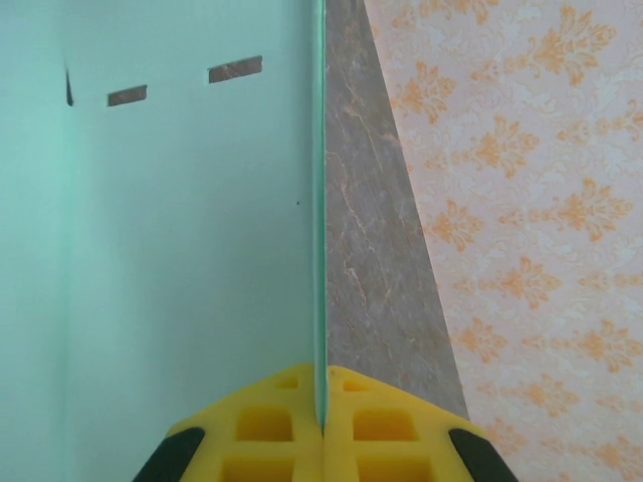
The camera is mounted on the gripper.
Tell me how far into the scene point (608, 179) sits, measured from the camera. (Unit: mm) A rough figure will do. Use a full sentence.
The distance between the lens and point (608, 179) is 338 millimeters.
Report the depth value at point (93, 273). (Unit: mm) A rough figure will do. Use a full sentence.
Along the camera's viewing axis, point (93, 273) is 145 millimeters out.
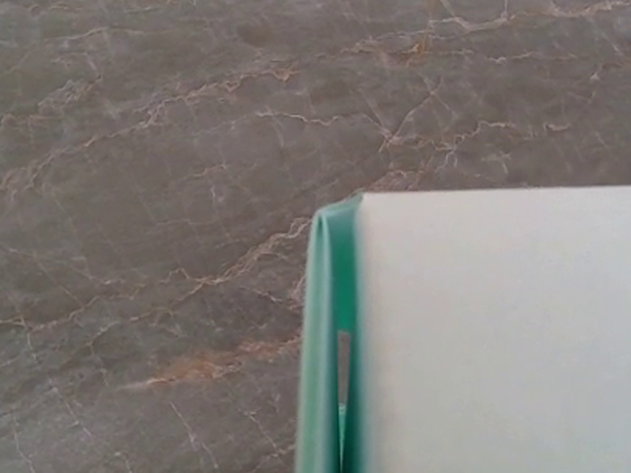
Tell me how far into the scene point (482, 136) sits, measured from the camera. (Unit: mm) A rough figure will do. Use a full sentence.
The distance between the lens and point (482, 136) is 280 millimeters.
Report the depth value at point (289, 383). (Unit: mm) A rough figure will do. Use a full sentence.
Along the camera's viewing axis, point (289, 383) is 216 millimeters out.
